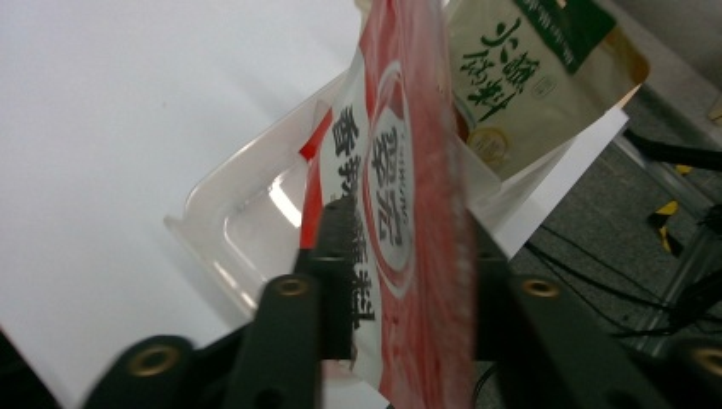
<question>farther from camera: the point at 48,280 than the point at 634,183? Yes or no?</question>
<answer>No</answer>
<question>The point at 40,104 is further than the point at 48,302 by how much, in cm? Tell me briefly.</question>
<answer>Approximately 3.8cm.</answer>
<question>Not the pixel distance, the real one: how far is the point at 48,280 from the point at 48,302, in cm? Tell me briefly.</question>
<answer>Around 1.4cm.</answer>
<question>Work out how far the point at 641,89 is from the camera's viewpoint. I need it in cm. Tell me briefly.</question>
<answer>The depth is 121.1cm.</answer>
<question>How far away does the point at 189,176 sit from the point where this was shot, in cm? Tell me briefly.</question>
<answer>27.6cm, roughly.</answer>
